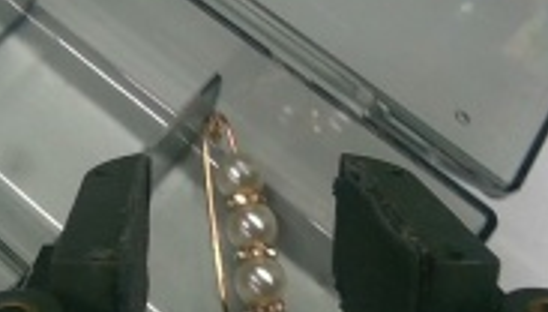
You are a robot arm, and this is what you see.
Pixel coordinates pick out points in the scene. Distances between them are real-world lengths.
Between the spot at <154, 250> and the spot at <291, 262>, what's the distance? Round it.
around 3 cm
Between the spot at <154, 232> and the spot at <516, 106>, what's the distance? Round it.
around 10 cm
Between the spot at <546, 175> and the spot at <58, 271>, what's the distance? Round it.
around 14 cm
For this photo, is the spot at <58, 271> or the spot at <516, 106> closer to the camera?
the spot at <58, 271>
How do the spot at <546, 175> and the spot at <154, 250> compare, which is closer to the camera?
the spot at <154, 250>
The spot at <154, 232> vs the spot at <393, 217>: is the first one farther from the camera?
yes
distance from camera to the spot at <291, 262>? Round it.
around 16 cm
